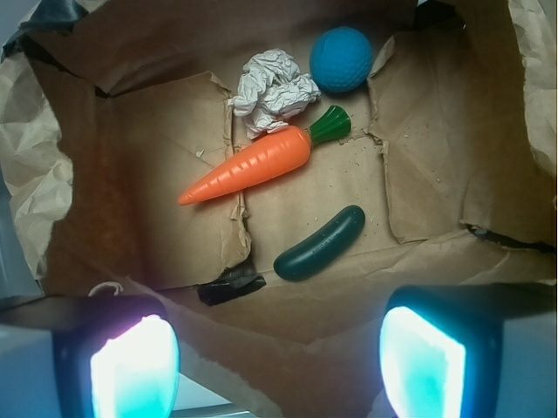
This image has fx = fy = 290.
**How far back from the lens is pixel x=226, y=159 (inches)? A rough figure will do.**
8in

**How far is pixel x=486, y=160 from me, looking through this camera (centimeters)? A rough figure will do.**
18cm

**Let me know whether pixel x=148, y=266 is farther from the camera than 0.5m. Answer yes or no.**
no

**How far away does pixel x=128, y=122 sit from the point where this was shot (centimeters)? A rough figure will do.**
21cm

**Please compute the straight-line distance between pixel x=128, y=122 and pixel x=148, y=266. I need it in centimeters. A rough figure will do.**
11cm

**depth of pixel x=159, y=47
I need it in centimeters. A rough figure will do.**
19cm

